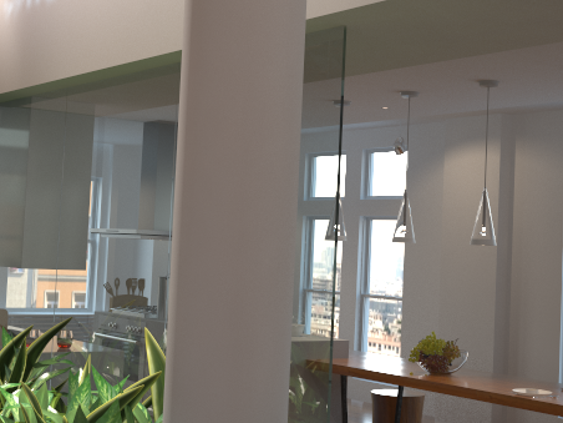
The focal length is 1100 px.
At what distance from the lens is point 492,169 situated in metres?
9.47

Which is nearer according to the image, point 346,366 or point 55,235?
point 55,235

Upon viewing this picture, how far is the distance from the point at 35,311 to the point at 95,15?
172 centimetres

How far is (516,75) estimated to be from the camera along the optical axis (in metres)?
6.37

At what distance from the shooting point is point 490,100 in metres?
7.42

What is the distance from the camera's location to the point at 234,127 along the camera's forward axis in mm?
2789

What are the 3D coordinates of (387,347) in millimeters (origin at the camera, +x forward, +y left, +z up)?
(10792, -1041, -1323)

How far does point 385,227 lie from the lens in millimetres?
10981

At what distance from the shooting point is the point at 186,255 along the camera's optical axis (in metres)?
2.83

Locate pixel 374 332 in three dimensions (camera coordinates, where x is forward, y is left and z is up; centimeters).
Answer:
(1097, -92, -120)

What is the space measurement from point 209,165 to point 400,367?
4876 millimetres

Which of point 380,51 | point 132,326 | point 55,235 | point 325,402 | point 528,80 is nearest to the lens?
point 325,402

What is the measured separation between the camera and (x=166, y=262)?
4903mm

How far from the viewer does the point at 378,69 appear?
4.84m

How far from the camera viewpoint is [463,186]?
9.75 m

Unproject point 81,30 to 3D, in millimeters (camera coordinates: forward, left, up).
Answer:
(5443, 982, 890)

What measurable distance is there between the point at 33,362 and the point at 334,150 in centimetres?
212

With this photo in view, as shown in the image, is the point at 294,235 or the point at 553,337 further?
the point at 553,337

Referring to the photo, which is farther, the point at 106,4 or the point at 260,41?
the point at 106,4

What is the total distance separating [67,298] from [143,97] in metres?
1.21

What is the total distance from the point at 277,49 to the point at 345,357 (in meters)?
5.32

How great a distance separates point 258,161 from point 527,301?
269 inches

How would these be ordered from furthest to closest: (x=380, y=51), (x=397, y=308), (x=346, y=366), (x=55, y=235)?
(x=397, y=308)
(x=346, y=366)
(x=55, y=235)
(x=380, y=51)
